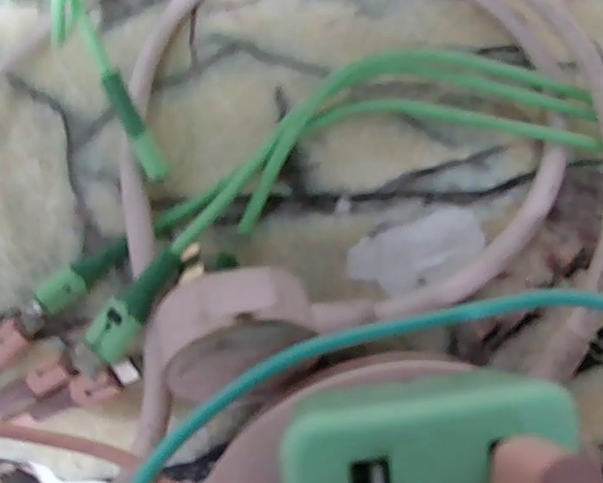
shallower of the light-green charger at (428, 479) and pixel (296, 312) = light-green charger at (428, 479)
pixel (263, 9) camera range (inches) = 6.4
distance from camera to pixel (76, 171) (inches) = 6.3
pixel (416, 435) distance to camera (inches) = 2.6
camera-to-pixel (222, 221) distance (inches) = 6.1
